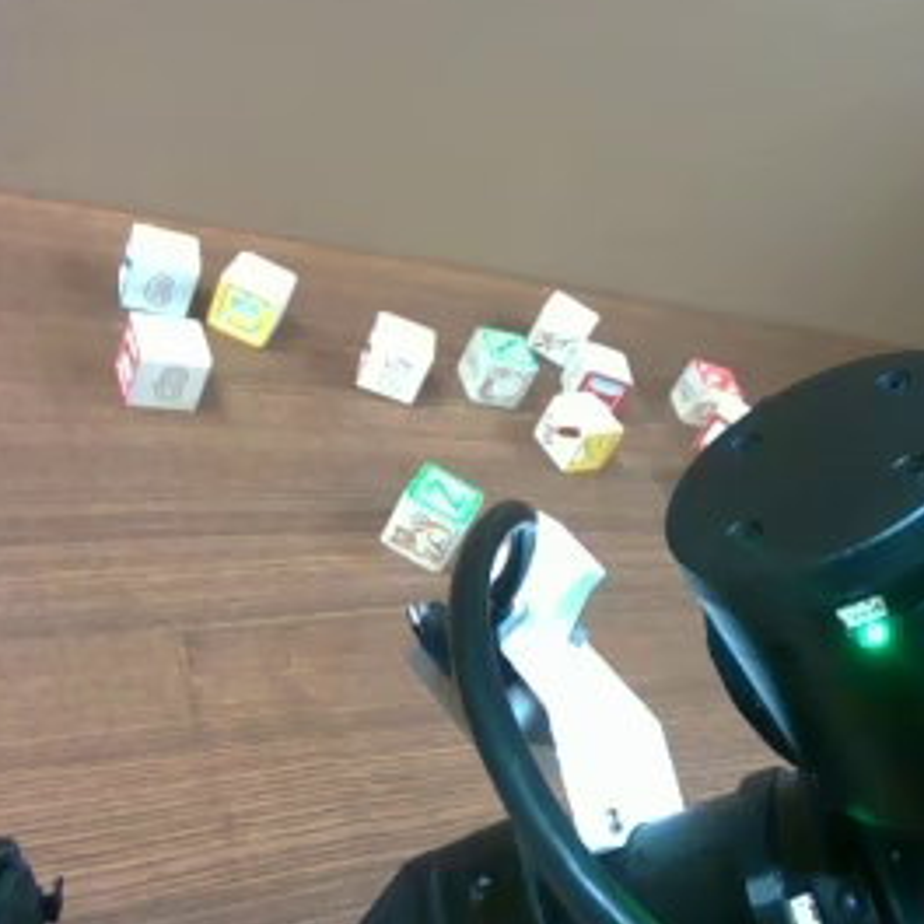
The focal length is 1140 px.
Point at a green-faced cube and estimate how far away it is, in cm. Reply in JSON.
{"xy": [435, 509], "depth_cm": 48.4}
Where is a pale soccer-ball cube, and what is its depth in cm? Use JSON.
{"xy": [162, 358], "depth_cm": 47.4}
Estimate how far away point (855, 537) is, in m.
0.16
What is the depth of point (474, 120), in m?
0.65
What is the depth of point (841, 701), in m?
0.18
